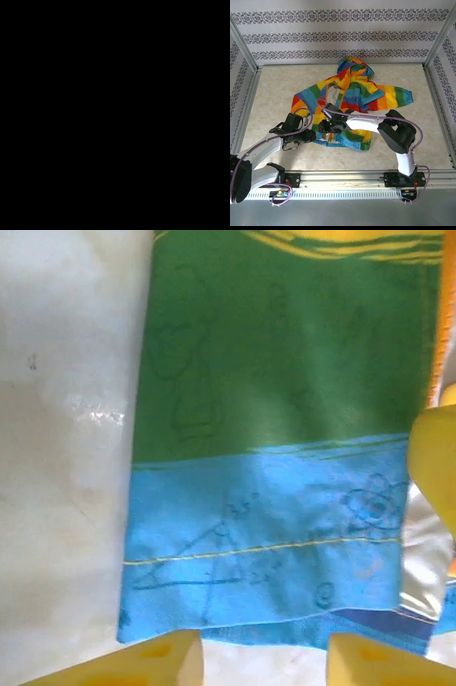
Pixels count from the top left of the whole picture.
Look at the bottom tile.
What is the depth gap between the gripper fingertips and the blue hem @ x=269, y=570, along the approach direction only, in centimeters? 2.3 centimeters
